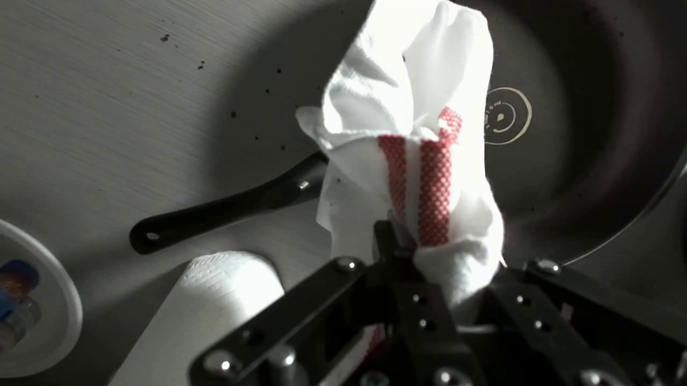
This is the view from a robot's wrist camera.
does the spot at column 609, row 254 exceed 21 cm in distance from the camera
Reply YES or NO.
YES.
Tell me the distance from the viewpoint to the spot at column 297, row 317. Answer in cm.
Around 9.7 cm.
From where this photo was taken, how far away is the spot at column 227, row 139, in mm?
393 mm or so.
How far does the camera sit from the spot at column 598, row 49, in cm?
About 36.6 cm.
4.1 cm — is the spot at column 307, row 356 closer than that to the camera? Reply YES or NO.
NO.
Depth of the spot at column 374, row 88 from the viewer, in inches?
It's 5.9 in away.
